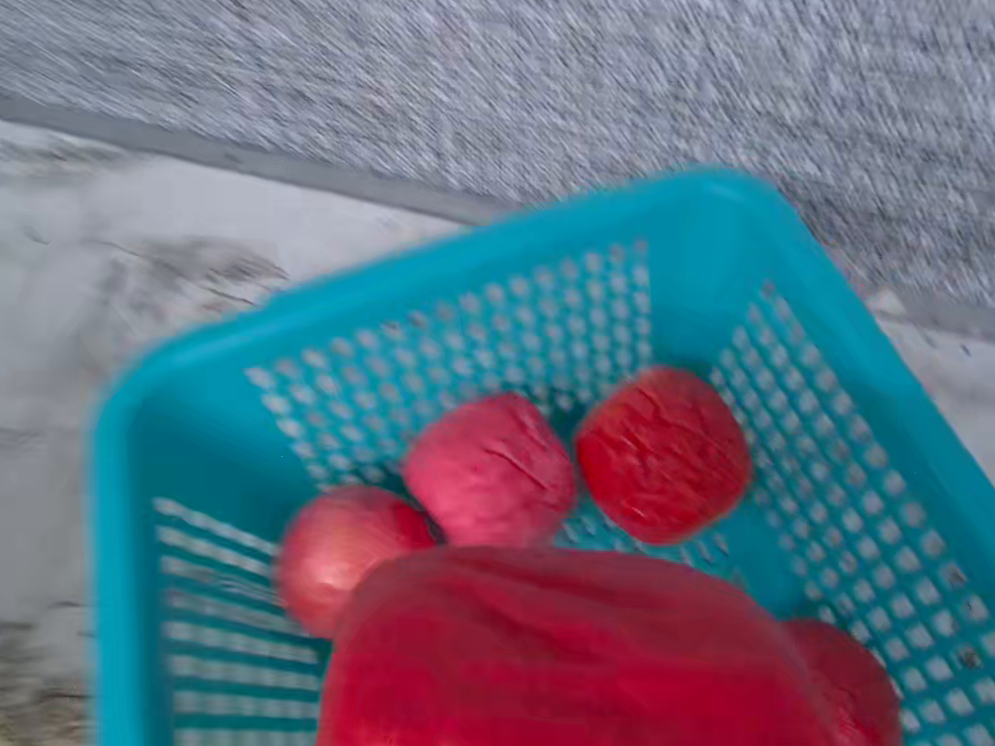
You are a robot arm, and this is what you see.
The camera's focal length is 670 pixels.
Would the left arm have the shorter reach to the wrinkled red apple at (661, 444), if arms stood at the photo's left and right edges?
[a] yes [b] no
b
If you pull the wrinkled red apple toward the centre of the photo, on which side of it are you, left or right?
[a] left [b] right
a
